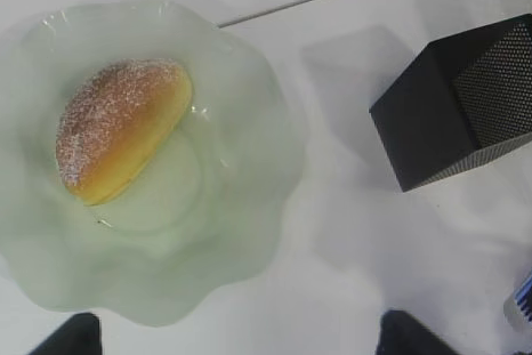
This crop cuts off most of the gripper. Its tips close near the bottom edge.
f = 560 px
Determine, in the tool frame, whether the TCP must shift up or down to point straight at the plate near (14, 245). down
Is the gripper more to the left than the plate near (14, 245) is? no
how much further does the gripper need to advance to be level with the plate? roughly 216 millimetres
